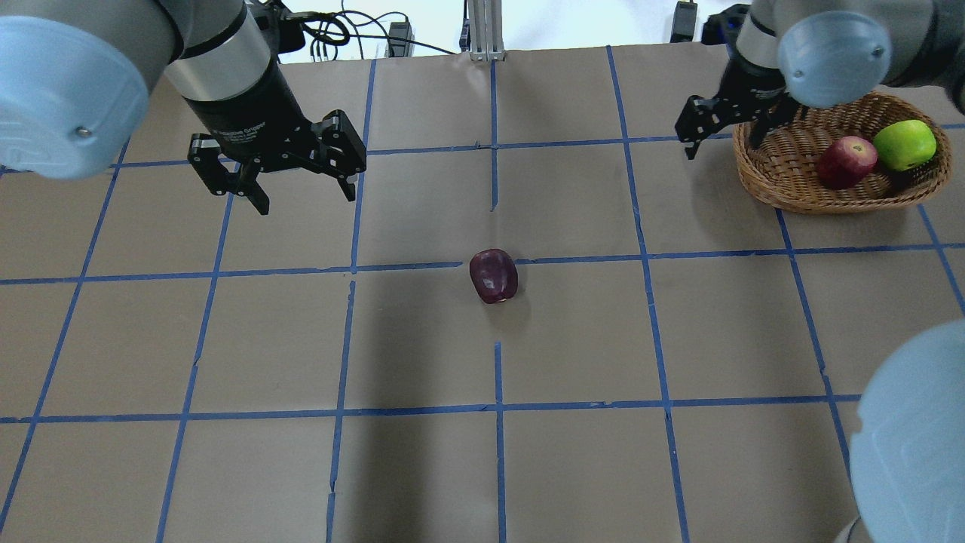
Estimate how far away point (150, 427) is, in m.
0.80
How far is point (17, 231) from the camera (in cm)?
96.1
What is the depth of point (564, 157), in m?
0.96
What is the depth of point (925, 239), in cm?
86.2
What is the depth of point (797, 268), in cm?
85.3
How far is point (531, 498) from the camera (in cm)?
72.9
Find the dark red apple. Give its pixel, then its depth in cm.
(493, 272), 80.2 cm
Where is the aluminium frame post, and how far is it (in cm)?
(486, 29), 99.5 cm
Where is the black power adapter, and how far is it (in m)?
(683, 29), 1.153 m
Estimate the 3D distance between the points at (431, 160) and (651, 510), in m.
0.68
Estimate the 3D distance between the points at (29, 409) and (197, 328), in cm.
27.3
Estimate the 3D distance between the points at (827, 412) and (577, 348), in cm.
36.5
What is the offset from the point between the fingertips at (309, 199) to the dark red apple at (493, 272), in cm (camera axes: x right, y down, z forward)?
19.7, 7.7, 25.0
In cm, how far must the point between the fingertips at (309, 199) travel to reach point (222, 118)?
16.0
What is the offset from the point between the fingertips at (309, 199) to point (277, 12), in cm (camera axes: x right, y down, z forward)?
0.7, -14.5, -10.3
